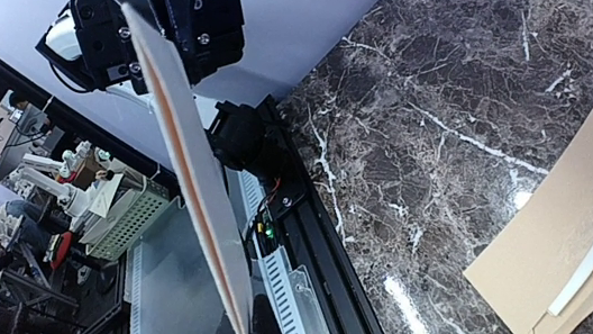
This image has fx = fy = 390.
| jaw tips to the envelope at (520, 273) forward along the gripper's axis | 113 mm |
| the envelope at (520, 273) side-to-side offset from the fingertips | right by 240 mm |
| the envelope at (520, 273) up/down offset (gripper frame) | down by 151 mm |
